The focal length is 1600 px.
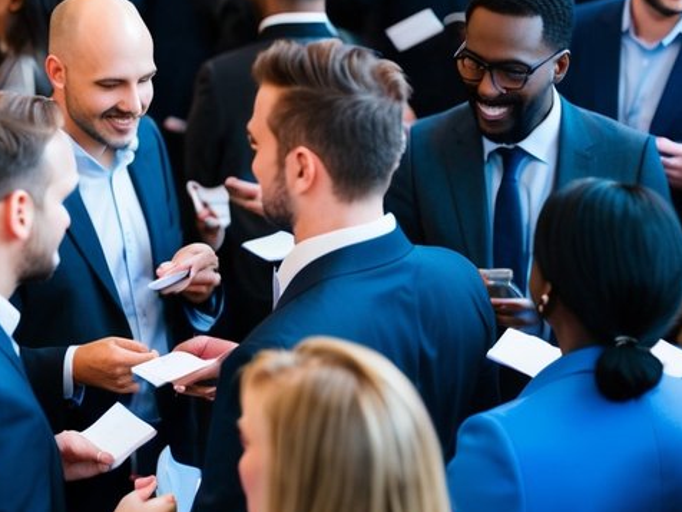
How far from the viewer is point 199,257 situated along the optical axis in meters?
3.34

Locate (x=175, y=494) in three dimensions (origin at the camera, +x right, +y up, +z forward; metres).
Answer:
(-0.31, -0.44, 2.98)

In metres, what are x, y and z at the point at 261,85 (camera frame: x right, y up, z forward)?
(-0.14, 0.30, 2.83)

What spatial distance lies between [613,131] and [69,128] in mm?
1160

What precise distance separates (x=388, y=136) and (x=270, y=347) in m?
0.42

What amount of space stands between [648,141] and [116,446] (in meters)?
1.43

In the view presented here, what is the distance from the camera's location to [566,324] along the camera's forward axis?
93.3 inches

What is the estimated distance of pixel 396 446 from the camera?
1781 mm

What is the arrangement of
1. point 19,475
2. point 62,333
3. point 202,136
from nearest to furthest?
point 19,475, point 62,333, point 202,136

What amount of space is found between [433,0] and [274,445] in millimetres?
4020

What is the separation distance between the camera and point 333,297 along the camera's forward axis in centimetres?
253

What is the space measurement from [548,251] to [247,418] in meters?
0.66

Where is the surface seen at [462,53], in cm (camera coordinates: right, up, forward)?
(25, 42, 337)

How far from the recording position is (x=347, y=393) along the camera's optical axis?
5.85 ft

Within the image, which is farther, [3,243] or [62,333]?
[62,333]

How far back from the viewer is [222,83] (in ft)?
13.5

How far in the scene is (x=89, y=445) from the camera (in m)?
2.65

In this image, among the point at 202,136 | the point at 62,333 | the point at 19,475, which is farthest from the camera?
the point at 202,136

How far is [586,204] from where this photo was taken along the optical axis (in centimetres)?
232

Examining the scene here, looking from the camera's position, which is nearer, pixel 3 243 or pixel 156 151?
pixel 3 243

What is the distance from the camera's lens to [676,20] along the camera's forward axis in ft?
14.2

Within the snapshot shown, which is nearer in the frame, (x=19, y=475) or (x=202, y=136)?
(x=19, y=475)

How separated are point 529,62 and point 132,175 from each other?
2.90ft
